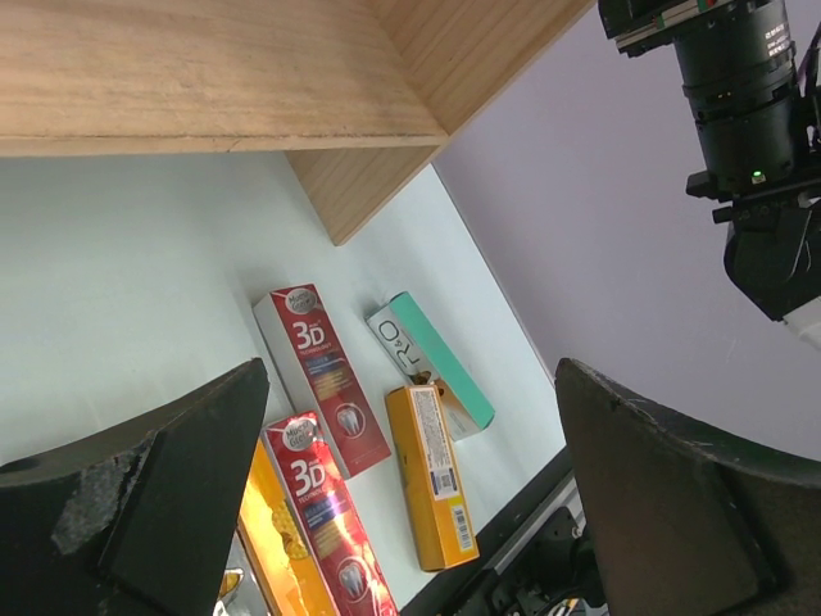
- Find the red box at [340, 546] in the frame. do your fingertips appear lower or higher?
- Higher
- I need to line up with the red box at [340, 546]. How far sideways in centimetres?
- Left: 6.2 centimeters
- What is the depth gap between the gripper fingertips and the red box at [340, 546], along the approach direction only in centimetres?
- 3.6 centimeters
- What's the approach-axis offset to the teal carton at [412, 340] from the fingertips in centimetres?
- 26.3 centimeters
